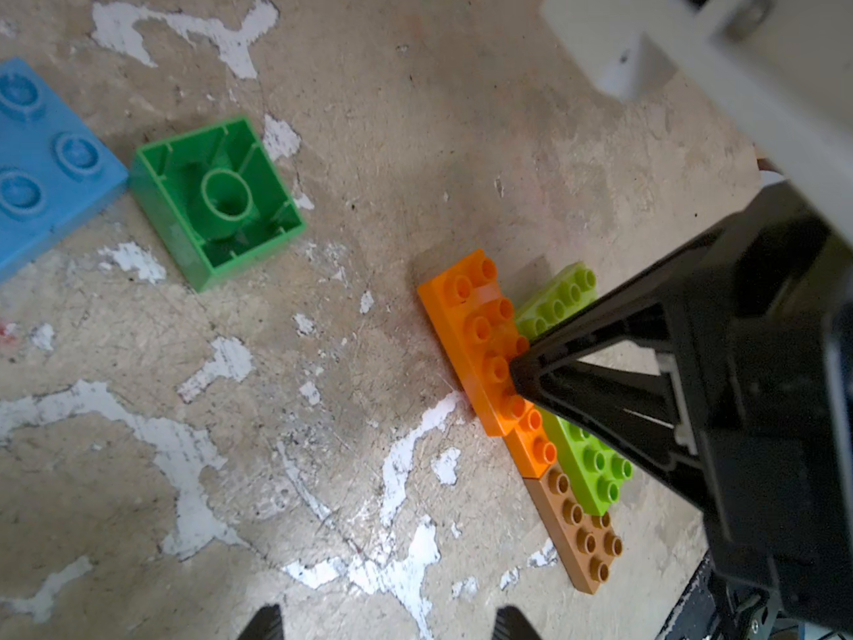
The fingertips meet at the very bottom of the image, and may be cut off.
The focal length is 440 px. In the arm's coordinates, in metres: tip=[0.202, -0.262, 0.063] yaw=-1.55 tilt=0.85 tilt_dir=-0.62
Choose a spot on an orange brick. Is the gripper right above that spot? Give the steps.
Orange brick: at (580, 533)
Where the gripper would land: (295, 582)
Gap right in the image ≈ 0.136 m
Gap up in the image ≈ 0.005 m
Image right, in the arm's axes = (cos(yaw), sin(yaw)) = (cos(-1.55), sin(-1.55)) = (0.021, -1.000)
Image up, in the arm's axes = (-sin(yaw), cos(yaw)) = (1.000, 0.021)
Move = gap right × image right + gap up × image up = 0.136 × (0.021, -1.000) + 0.005 × (1.000, 0.021) = (0.008, -0.136) m
Goal = tip + move = (0.202, -0.262) + (0.008, -0.136) = (0.210, -0.398) m
Distance to move = √(0.008² + (-0.136)²) = 0.136 m
Lined up (within 0.02 m)? 0.136 ≥ 0.02, so no
